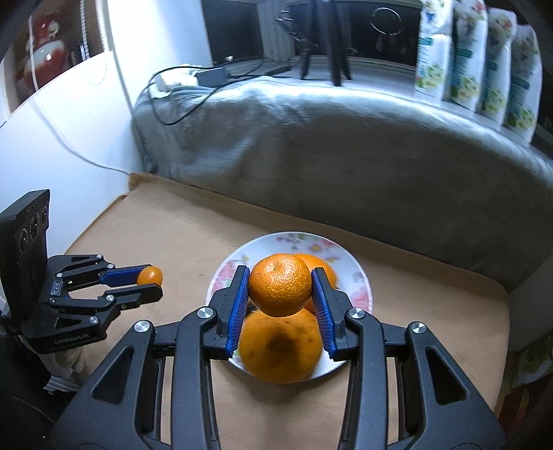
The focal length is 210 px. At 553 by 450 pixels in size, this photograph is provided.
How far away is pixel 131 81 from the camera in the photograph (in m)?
0.350

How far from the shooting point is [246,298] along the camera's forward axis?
0.103 m

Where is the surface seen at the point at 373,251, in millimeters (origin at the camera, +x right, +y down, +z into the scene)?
(123, 42, 254)

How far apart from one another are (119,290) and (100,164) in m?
0.433

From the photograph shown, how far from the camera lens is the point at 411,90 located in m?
0.263

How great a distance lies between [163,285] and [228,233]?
129 millimetres

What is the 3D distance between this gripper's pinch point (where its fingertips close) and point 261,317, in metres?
0.050

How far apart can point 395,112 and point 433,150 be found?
0.050 m

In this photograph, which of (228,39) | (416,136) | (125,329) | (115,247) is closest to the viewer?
(416,136)

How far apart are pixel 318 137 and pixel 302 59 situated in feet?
0.620

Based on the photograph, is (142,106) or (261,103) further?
(142,106)

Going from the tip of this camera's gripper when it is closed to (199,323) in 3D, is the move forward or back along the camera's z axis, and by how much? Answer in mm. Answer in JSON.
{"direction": "back", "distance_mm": 59}

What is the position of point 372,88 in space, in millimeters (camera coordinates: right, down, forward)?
(132, -184, 237)

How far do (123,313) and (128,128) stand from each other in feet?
1.433

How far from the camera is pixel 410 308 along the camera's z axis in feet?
0.647

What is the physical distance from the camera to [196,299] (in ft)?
0.820

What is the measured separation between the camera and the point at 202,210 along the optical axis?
14.55 inches

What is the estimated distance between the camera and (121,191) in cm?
45.2

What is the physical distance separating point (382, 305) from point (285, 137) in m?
0.220

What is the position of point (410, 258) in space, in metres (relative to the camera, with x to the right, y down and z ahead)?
(0.173, 0.051, 0.235)

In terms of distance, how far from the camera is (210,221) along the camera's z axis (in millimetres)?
349

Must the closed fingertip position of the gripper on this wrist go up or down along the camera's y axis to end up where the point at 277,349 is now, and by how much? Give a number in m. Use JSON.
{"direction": "down", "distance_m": 0.058}

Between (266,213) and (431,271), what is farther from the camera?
(266,213)

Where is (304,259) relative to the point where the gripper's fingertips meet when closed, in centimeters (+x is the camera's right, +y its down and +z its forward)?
(2.4, 0.2, 7.4)

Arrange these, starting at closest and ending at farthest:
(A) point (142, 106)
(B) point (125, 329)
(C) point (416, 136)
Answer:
1. (C) point (416, 136)
2. (B) point (125, 329)
3. (A) point (142, 106)

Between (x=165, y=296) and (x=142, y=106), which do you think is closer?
(x=165, y=296)

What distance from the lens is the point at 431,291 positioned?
7.92 inches
